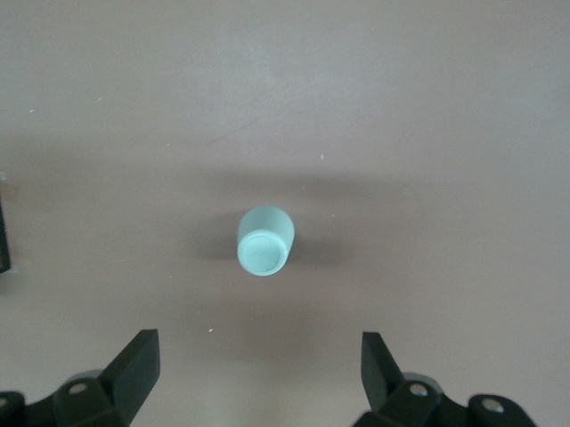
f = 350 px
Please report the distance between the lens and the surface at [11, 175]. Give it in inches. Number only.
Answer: 17.7
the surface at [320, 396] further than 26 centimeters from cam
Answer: yes
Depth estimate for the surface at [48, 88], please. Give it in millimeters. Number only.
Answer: 421
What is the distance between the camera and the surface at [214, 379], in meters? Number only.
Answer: 0.532
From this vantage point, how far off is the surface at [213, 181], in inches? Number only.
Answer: 17.8
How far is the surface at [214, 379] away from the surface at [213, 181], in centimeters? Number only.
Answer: 31.0
